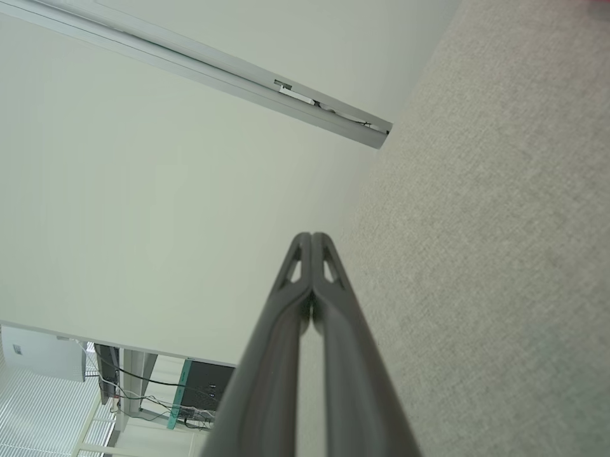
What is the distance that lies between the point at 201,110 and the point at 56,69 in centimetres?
27.5

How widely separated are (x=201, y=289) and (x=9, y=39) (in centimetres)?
69.7

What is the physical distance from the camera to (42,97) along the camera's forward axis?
619 mm

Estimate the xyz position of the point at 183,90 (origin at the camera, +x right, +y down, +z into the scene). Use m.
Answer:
(-0.238, -0.273, 0.617)

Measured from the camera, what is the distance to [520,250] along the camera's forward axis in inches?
5.93

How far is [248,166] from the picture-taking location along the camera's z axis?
711 mm

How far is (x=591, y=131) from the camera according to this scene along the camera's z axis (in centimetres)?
13.2

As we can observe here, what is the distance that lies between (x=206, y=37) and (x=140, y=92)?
6.90 inches

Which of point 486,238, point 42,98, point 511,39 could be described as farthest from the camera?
point 42,98

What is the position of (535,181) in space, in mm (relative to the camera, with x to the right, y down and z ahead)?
(118, -24, 153)

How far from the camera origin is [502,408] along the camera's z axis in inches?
5.46

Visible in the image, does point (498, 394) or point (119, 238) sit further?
point (119, 238)

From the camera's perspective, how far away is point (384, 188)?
32.2cm

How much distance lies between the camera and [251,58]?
1.908ft

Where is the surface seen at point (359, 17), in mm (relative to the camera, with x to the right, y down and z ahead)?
(96, -372, 535)

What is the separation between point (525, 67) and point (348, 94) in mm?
470

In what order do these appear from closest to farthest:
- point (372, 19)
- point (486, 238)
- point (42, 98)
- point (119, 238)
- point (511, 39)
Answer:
point (486, 238)
point (511, 39)
point (372, 19)
point (42, 98)
point (119, 238)

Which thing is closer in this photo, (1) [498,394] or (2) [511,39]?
(1) [498,394]

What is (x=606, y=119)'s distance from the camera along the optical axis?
128mm

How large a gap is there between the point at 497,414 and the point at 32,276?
3.832 ft

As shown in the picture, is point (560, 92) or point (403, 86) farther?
point (403, 86)

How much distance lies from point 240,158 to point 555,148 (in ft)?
2.04

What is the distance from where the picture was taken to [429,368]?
187 millimetres
